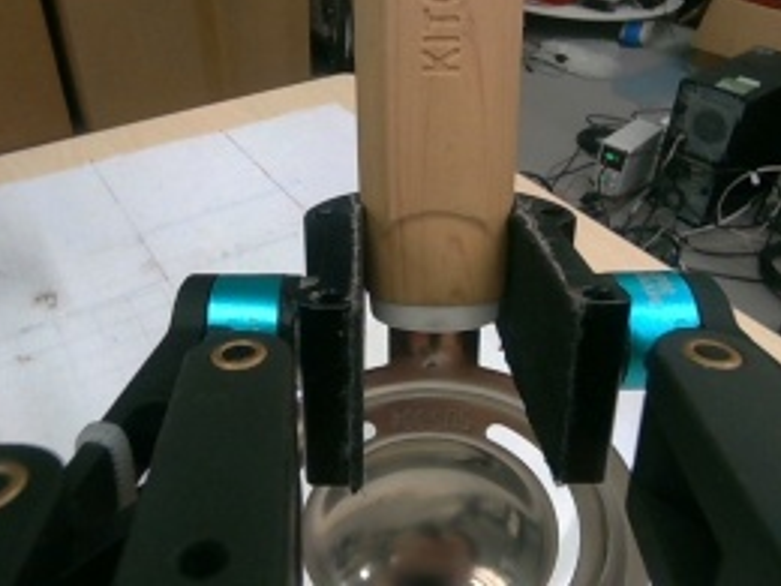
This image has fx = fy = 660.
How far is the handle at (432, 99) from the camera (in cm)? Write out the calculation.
Actual span ≈ 2.3 cm
Edges: (358, 99), (518, 99)
Apparent span = 518 - 358 = 160 px
Depth = focal length · actual span / apparent span = 660 · 2.3 / 160 = 9.5 cm
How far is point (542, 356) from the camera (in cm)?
8.4
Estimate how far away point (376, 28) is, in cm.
9.2
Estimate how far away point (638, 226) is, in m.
1.644
